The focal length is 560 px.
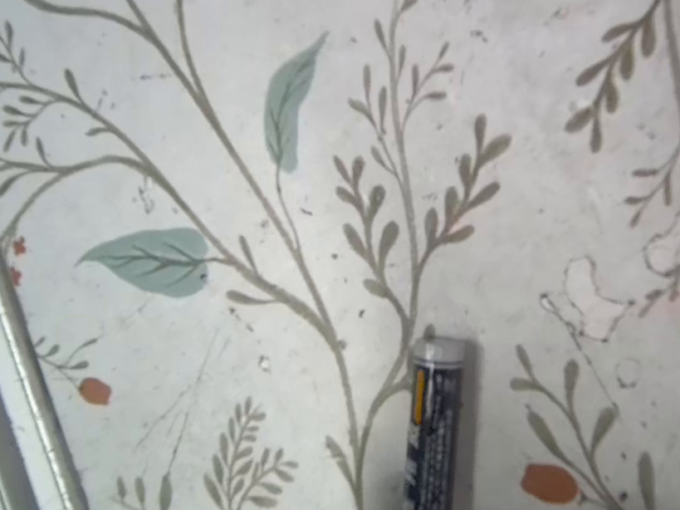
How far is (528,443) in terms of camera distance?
0.345 ft

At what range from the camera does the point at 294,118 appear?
0.124 meters

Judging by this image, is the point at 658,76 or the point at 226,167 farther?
the point at 226,167

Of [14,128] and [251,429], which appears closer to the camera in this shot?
[251,429]

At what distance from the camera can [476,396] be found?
0.109 meters

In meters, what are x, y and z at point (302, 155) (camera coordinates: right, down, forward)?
(-0.007, -0.020, 0.123)

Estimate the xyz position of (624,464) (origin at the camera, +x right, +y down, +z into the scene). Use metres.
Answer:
(0.054, 0.037, 0.099)

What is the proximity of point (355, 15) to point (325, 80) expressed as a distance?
0.047 feet

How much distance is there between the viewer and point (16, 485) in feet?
0.493

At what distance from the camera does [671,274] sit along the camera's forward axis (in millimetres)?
96

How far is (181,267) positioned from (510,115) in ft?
0.260

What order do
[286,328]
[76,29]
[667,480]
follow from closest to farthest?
1. [667,480]
2. [286,328]
3. [76,29]

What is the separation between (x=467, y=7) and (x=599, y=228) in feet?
0.162

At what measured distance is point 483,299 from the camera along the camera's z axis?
0.356ft

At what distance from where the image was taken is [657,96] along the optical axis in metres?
0.097

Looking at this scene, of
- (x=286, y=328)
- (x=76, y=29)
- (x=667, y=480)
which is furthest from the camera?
(x=76, y=29)

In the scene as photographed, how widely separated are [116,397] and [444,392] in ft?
0.258

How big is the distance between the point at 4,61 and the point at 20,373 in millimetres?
72

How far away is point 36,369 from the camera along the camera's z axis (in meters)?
0.151

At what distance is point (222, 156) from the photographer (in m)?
0.130

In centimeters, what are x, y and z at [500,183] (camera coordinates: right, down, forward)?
(3.2, -1.3, 10.7)

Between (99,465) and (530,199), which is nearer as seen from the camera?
(530,199)

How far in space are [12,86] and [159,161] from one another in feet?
0.151
